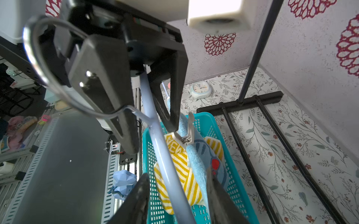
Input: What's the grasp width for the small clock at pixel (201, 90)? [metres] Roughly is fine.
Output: 0.12 metres
